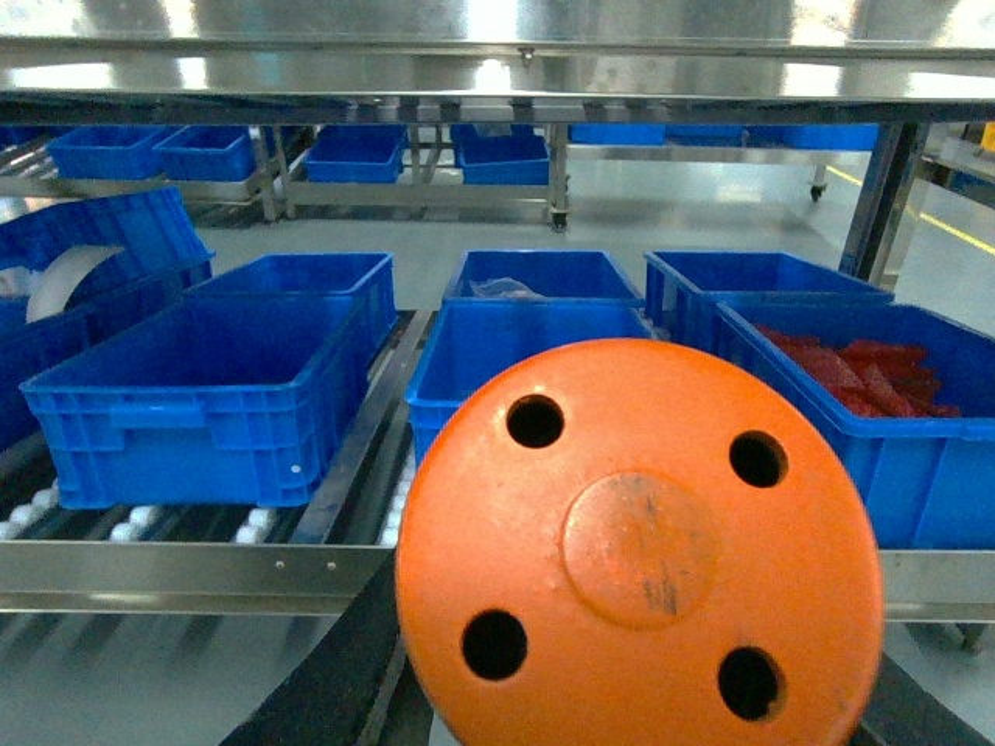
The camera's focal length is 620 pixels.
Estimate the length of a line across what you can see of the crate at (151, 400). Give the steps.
Actual size ≈ 43.4 cm
Opposite edges: (28, 402), (361, 399)
Size in the image = √((361 - 28)² + (402 - 399)²) = 333 px
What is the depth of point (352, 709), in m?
0.07
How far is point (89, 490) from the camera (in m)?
0.74
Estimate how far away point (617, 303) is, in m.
1.05
